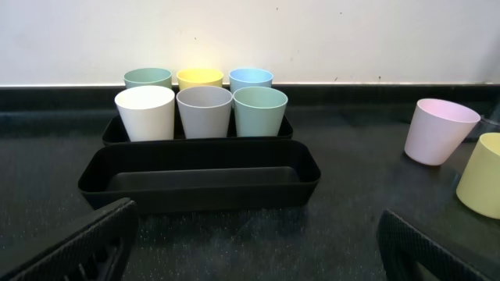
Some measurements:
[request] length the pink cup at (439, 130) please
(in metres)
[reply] 0.100 metres
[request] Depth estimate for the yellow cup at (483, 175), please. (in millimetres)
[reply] 292 millimetres
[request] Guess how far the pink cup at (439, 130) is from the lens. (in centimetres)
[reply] 35.4 centimetres
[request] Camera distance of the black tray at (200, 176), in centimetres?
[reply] 34.5 centimetres
